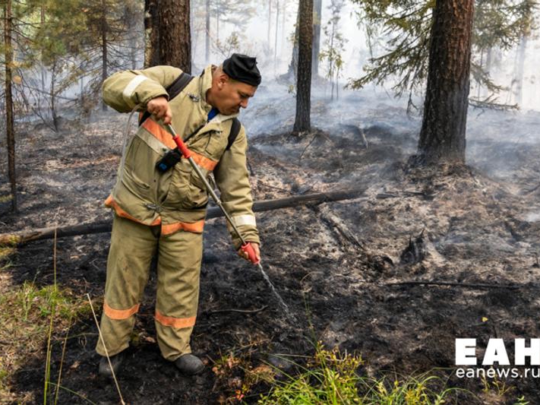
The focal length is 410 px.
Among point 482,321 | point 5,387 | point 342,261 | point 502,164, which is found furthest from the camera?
point 502,164

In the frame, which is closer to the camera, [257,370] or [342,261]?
[257,370]

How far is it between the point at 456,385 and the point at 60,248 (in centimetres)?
452

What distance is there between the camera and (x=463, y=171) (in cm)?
635

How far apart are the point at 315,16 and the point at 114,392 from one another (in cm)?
1874

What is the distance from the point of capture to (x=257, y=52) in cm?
5373

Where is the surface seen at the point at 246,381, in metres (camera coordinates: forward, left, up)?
(2.85, 0.16, -1.25)

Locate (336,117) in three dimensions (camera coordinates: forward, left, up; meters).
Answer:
(13.63, -2.20, 2.81)

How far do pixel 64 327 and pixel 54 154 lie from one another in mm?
8266

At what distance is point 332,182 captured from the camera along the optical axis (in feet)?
25.0

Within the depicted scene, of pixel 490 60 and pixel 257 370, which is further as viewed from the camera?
pixel 490 60

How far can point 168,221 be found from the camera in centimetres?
287

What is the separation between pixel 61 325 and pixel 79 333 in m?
0.23

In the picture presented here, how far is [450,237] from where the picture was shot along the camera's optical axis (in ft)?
16.6

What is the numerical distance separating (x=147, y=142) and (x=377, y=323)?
2.40 meters

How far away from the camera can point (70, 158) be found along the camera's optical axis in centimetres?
1008

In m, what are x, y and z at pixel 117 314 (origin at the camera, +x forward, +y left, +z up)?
(2.95, 1.11, -0.82)

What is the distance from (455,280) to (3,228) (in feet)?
19.4

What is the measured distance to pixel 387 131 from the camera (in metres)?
10.7

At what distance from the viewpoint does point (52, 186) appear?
7.73 metres

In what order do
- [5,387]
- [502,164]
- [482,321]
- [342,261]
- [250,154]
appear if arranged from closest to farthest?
[5,387] < [482,321] < [342,261] < [502,164] < [250,154]

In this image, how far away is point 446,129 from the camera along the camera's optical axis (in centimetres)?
655

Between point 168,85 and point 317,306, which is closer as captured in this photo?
point 168,85
